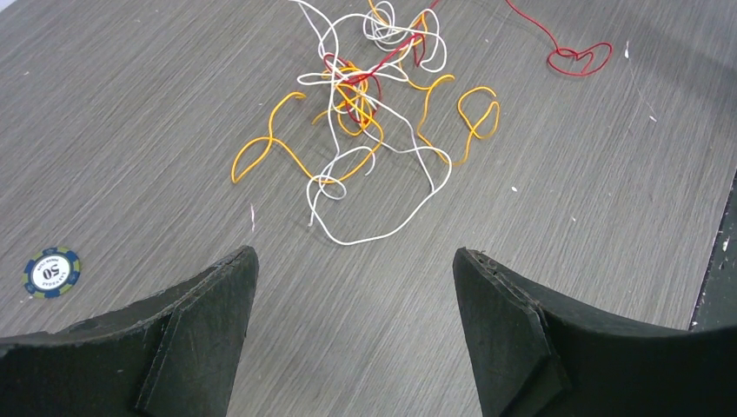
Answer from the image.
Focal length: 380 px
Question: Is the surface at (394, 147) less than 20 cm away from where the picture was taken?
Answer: No

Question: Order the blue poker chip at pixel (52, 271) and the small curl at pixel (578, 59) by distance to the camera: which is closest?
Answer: The blue poker chip

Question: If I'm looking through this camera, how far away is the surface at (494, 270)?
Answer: 11 cm

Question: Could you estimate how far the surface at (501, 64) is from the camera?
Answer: 40 cm

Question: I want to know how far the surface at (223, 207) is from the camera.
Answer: 32 cm

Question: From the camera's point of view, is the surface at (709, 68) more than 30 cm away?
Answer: Yes

